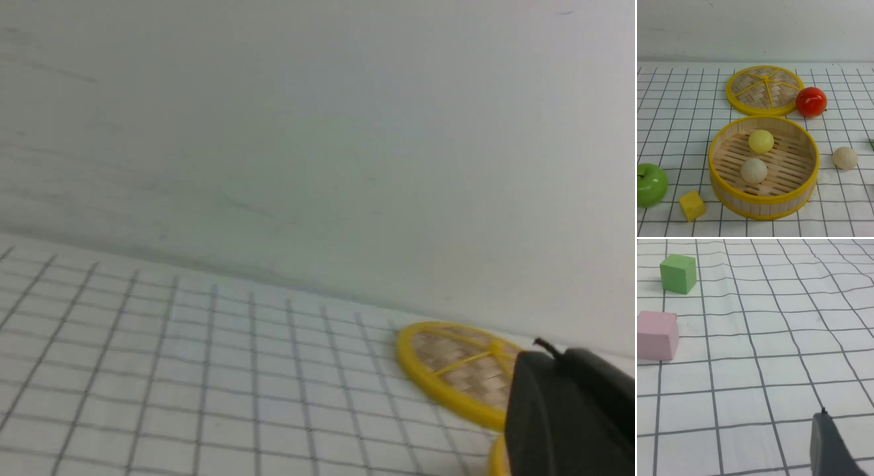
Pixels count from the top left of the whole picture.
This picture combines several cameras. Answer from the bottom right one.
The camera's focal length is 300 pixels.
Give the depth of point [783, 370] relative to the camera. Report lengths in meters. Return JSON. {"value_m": 0.298}
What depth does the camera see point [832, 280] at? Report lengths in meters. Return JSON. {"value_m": 0.448}
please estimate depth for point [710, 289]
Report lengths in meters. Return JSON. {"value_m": 0.403}
